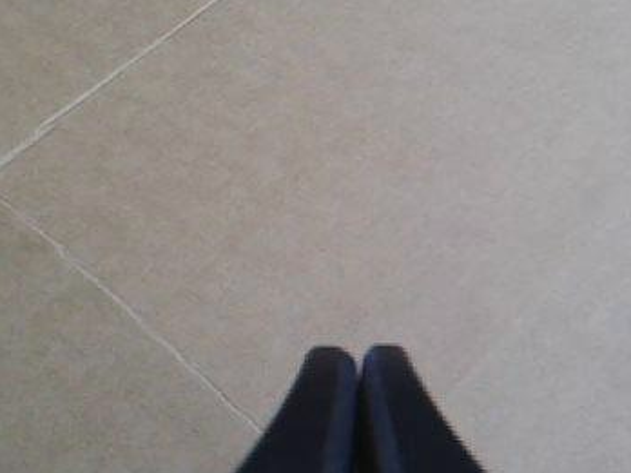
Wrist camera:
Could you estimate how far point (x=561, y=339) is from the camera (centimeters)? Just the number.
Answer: 27.0
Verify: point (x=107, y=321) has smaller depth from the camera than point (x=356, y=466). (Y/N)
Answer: N.
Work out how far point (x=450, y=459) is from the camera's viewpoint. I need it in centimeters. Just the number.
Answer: 9.0
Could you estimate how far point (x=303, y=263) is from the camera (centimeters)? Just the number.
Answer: 29.3
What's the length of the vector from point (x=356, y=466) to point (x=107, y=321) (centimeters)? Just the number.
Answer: 20.1
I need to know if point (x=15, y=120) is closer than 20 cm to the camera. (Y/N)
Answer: N.
